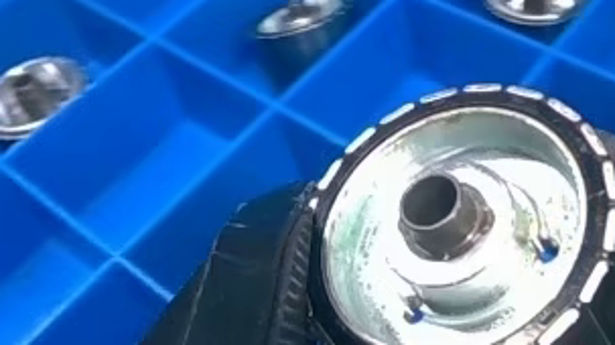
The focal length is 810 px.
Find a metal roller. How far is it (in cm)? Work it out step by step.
Pixel: (469, 244)
Edges: (314, 251), (606, 277)
Size in the image = √((606 − 314)² + (277 − 251)²) = 293 px
Actual size ≈ 3.3 cm
Depth = focal length × actual size / size in the image = 810 × 3.3 / 293 = 9.1 cm
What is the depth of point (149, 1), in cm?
29.8
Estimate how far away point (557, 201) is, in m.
0.089
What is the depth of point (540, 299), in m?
0.080
